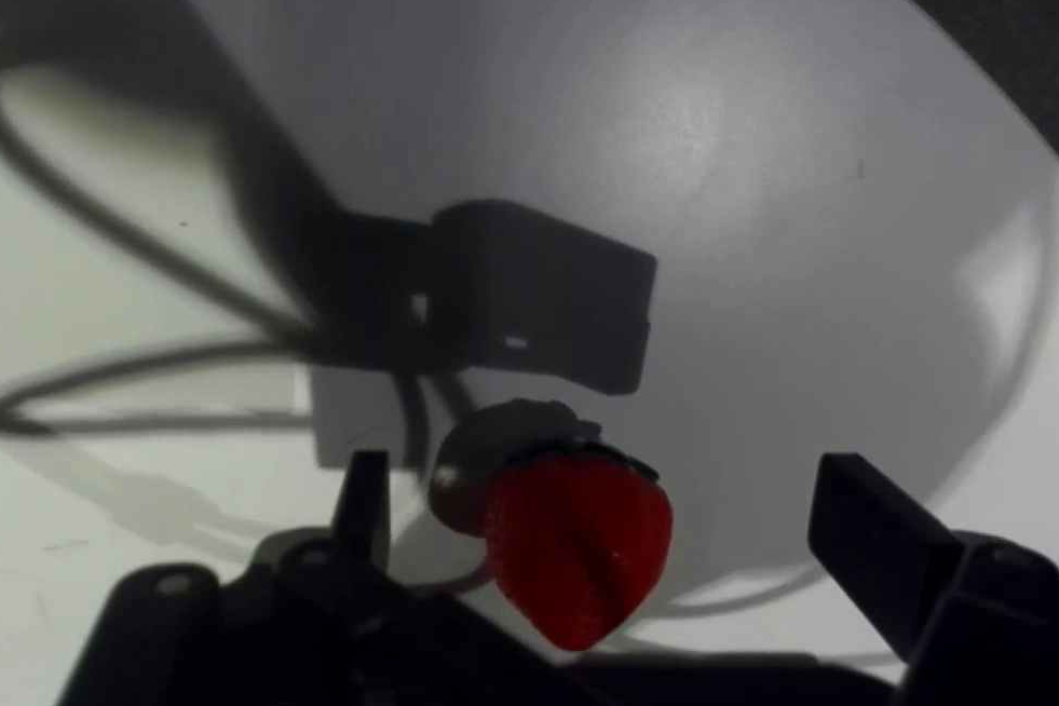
the red strawberry grip opening: 1.8 in
the red strawberry camera depth: 7.4 in
